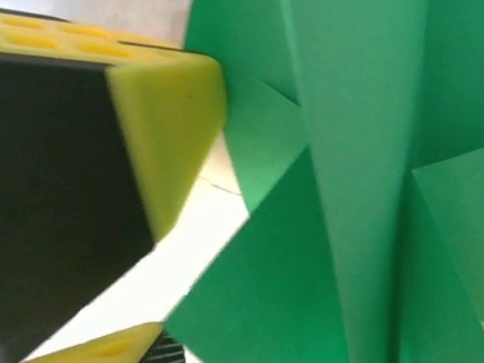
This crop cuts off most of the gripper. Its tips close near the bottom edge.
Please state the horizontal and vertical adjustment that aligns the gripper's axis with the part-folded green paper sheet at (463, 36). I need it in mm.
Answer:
right: 28 mm, up: 51 mm
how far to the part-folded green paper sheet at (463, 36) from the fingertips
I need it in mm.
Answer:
64 mm
